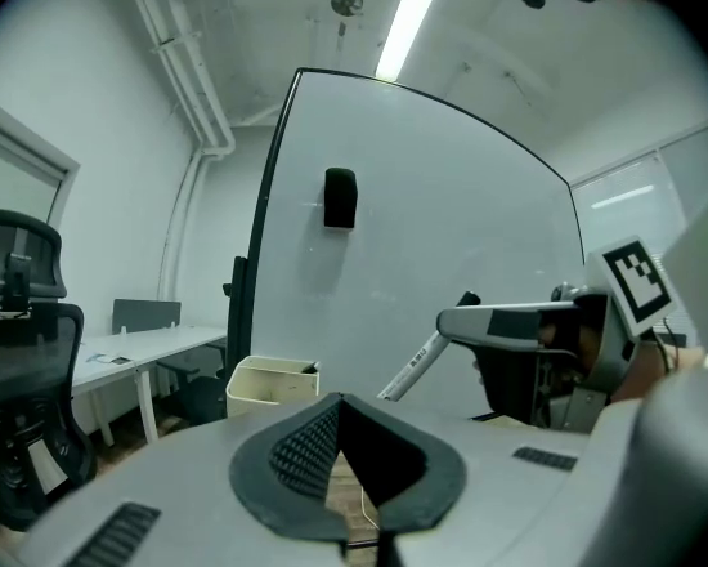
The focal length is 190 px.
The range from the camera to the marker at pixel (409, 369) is 158 millimetres.
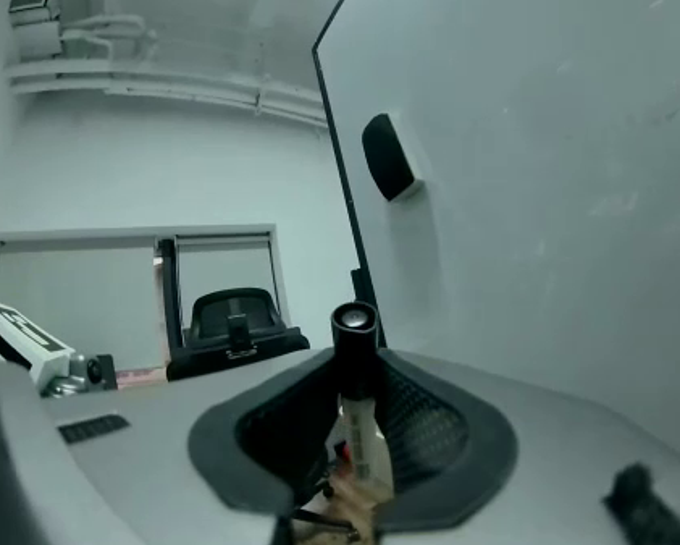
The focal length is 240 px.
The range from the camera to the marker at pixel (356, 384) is 106 millimetres.
